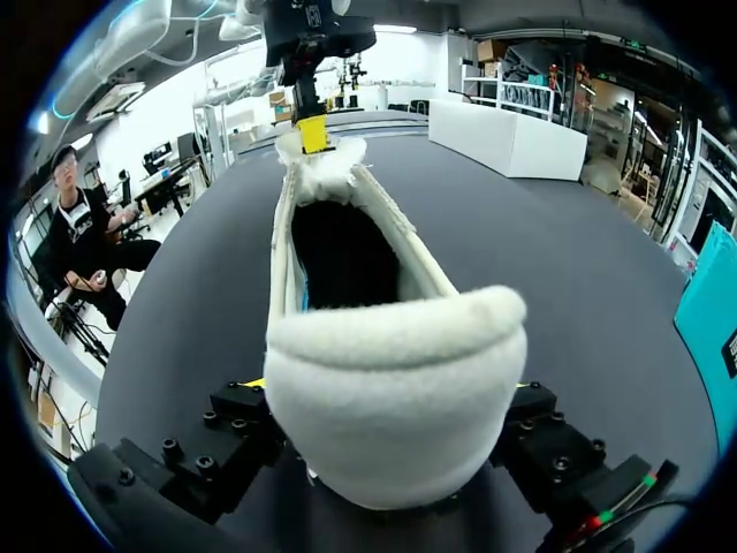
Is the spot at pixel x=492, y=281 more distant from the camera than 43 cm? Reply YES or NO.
NO.

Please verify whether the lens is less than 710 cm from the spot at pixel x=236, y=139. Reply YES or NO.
YES.

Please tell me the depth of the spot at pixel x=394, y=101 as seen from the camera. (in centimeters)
Approx. 309 cm.

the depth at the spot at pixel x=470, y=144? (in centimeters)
Approx. 49 cm.

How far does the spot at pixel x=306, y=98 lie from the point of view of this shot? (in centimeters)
Approx. 16 cm.

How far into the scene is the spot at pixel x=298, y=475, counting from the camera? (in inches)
Approx. 4 in.

